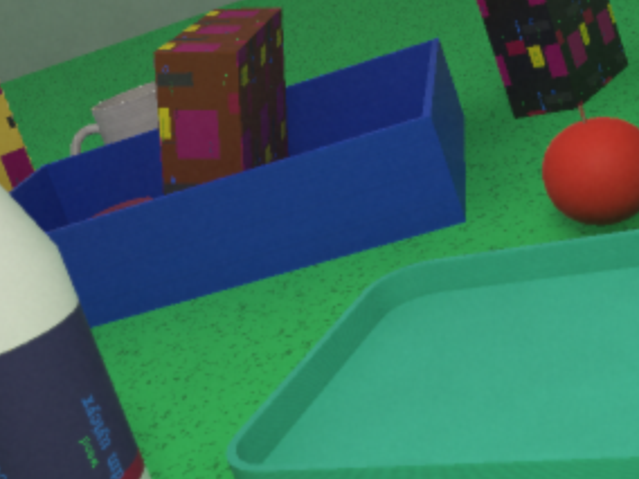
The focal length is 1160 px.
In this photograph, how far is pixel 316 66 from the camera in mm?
1627

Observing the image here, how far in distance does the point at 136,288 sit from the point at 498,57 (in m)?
0.362

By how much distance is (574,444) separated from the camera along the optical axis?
1.523ft

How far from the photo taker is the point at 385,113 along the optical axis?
3.442 ft

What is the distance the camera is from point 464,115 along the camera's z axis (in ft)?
3.430

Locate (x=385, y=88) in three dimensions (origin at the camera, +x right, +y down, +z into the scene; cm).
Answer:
(6.0, -13.6, 104.2)

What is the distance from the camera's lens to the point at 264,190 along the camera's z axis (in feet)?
2.545

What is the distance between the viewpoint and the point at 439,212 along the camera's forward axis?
2.516 feet

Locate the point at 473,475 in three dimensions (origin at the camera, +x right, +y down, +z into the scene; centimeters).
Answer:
(5.6, 8.6, 44.1)

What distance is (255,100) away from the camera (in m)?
0.876

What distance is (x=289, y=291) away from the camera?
75.6cm

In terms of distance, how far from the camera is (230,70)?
0.808 meters

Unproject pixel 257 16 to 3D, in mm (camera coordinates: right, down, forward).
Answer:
(-52, -186, 954)
